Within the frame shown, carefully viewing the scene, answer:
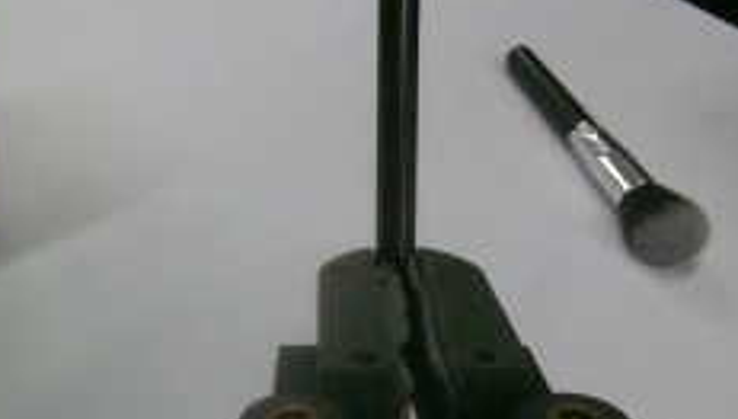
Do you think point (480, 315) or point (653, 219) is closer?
point (480, 315)

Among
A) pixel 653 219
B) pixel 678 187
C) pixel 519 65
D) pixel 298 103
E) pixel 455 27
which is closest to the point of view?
pixel 653 219

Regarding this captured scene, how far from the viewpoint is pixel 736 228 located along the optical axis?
1.169 feet

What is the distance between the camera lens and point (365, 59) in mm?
388

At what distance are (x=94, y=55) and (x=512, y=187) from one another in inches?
8.15

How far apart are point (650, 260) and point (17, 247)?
260 millimetres

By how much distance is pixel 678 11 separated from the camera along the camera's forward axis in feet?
1.84

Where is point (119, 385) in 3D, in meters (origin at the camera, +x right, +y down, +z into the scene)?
(-0.076, 0.054, 0.204)

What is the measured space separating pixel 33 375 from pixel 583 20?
1.414 feet

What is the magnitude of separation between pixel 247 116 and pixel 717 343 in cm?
22.4

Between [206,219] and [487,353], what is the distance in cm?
20.2

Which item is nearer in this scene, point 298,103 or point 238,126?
point 238,126

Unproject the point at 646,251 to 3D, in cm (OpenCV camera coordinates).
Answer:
(12.2, 1.9, 31.2)

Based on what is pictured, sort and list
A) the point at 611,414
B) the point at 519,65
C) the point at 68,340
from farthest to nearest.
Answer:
the point at 519,65
the point at 68,340
the point at 611,414

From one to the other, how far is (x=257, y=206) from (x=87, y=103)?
9.2 cm

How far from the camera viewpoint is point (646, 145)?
0.40 meters

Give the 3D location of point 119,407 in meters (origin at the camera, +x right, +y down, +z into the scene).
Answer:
(-0.074, 0.059, 0.199)

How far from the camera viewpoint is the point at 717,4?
3.079 ft

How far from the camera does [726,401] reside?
0.27 meters

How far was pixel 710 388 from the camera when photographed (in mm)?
269

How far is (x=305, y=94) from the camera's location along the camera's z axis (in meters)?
0.35

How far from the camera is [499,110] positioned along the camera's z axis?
15.10 inches
